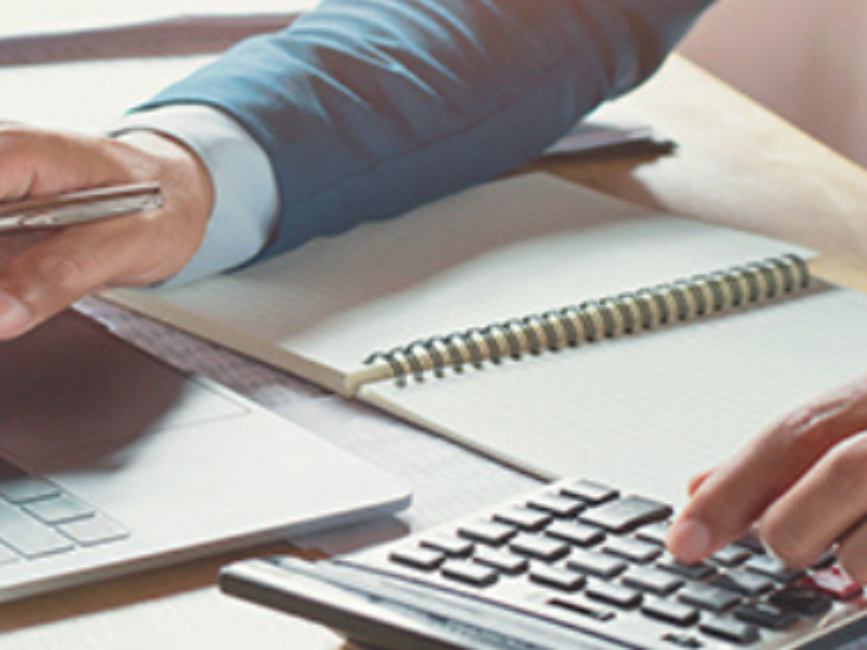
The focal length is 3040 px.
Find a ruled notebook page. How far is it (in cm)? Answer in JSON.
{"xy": [449, 271], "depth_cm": 103.0}
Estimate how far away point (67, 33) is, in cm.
127.0
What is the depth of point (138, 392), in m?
0.924
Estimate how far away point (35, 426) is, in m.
0.899
